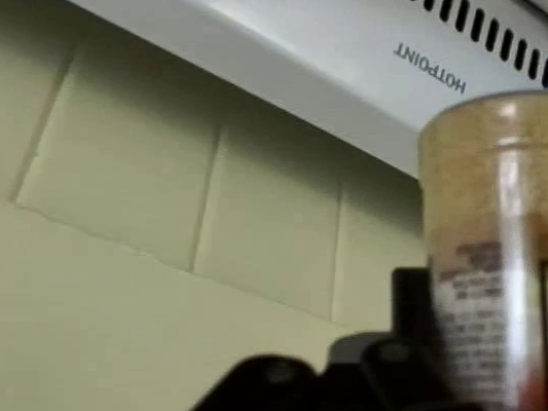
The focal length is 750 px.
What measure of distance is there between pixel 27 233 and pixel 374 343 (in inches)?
8.77

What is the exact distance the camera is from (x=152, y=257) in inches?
14.60

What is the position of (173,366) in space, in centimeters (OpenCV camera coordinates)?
(-4.1, 6.7, 31.9)

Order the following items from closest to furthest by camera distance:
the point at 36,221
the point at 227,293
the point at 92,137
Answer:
the point at 36,221
the point at 227,293
the point at 92,137

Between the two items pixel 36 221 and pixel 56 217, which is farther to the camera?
pixel 56 217

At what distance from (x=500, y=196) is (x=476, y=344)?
0.096ft

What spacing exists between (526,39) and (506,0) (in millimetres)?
25

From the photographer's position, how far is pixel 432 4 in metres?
0.389

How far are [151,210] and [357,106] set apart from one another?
0.113 meters

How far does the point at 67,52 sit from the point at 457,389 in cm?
32.2

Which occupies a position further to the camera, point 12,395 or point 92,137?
point 92,137

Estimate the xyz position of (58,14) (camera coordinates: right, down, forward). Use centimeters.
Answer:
(-11.0, -9.9, 41.6)

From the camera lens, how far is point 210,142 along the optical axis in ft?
1.387

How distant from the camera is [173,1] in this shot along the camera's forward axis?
340mm

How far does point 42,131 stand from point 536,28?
0.271m

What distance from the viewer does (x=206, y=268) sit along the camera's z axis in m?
0.381

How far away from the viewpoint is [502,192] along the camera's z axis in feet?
0.471

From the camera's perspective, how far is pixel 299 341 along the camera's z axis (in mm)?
364

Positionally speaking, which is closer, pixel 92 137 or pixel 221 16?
pixel 221 16

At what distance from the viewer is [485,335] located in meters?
0.137

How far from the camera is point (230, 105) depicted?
1.453 feet

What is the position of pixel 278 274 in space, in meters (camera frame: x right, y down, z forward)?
(0.003, 0.037, 0.401)

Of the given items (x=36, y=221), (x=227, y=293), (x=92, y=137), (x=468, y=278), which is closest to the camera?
(x=468, y=278)
